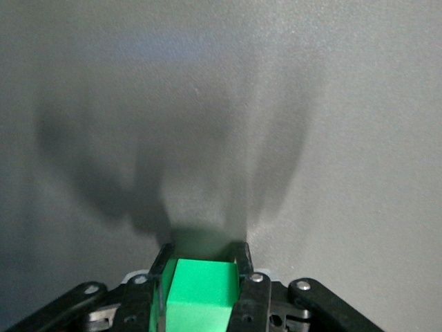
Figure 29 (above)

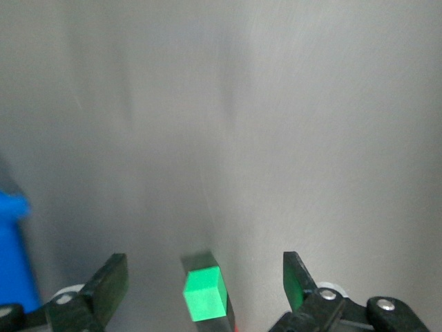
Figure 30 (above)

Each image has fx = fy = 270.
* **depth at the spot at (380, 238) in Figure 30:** 28.1 centimetres.
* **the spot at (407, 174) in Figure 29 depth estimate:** 15.3 centimetres.
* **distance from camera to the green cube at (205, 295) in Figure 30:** 26.1 centimetres.
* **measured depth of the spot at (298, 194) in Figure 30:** 27.2 centimetres.
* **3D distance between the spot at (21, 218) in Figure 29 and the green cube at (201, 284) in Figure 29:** 11.2 centimetres.
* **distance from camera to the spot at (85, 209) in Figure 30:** 28.4 centimetres.
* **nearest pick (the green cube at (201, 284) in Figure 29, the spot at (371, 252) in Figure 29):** The green cube at (201, 284) in Figure 29.
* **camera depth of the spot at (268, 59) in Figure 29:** 13.2 centimetres.
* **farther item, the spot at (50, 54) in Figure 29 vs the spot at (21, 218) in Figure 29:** The spot at (21, 218) in Figure 29.
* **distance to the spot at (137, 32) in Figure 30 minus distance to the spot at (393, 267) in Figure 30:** -4.6 centimetres.
